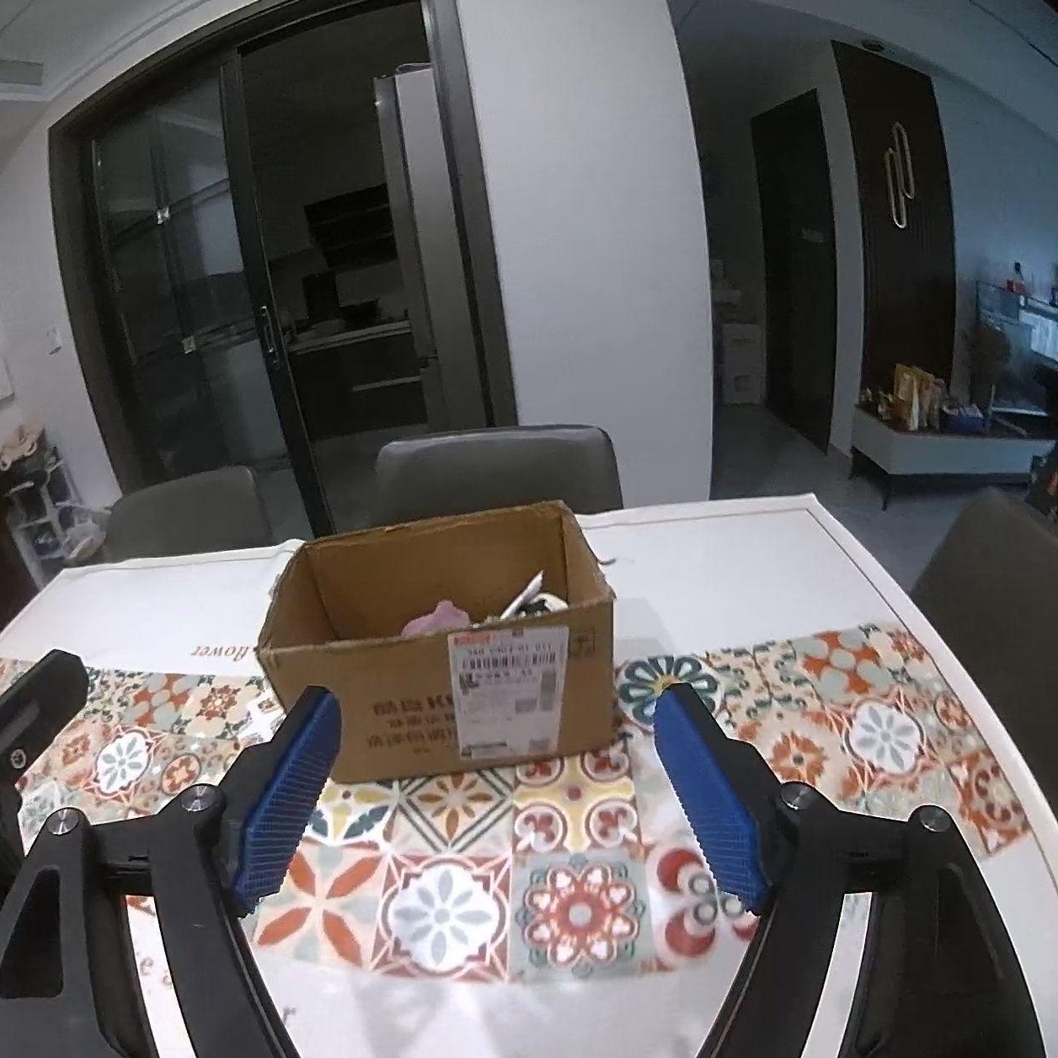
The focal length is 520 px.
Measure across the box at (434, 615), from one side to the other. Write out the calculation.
Real size ≈ 20.0 cm
Opposite edges: (421, 522), (456, 770)
Size in pixels = √((456 − 421)² + (770 − 522)²) = 250 px
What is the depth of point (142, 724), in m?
0.45
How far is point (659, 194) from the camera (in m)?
1.09
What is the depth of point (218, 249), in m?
1.29
